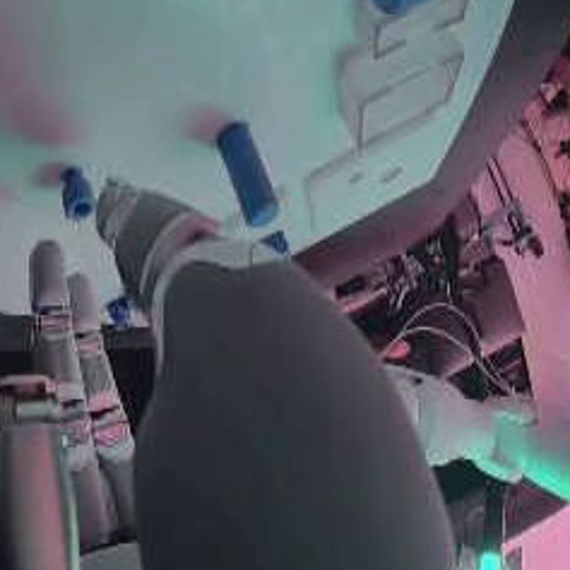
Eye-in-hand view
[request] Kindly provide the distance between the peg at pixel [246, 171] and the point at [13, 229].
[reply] Approx. 0.112 metres.
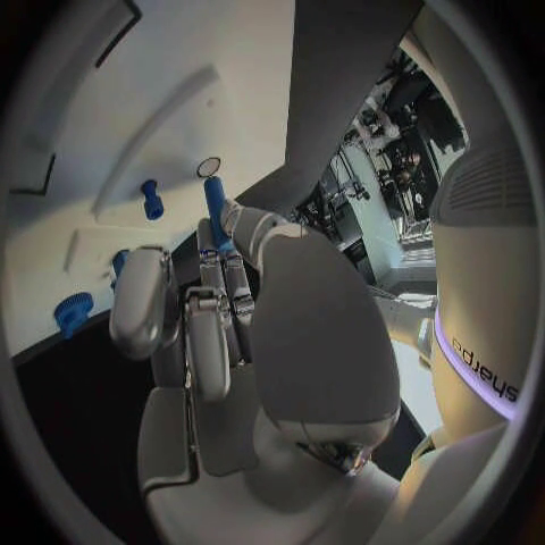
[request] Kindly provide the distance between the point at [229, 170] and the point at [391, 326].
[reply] Approx. 0.473 metres.
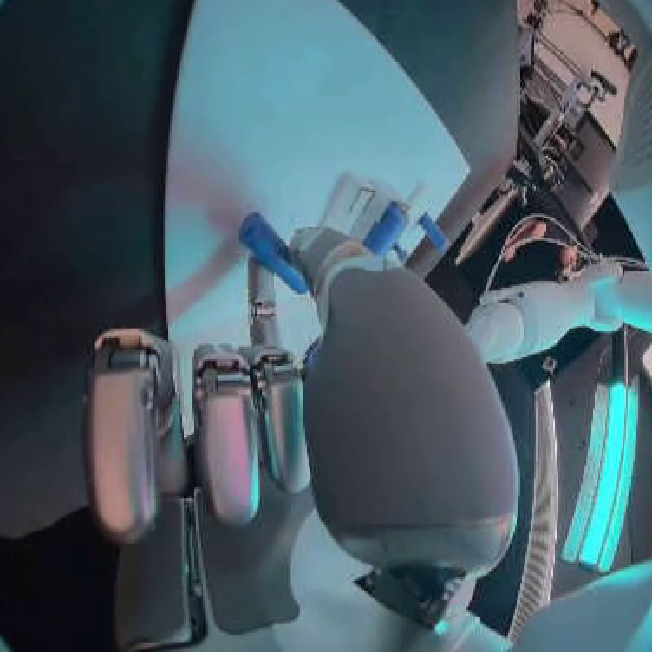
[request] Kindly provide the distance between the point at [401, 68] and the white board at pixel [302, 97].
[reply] Approx. 0.072 metres.
